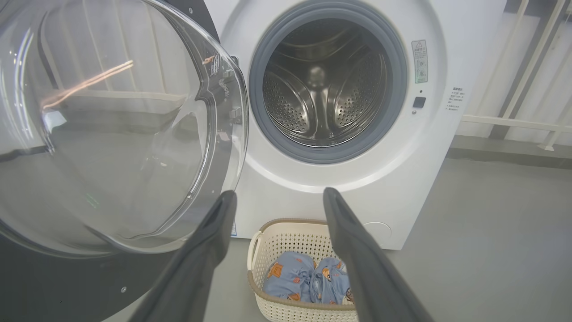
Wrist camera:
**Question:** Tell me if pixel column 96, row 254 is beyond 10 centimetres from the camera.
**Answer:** yes

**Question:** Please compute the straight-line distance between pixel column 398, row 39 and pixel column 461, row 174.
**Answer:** approximately 101.1 centimetres

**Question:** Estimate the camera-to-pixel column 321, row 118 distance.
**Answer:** approximately 76.7 centimetres

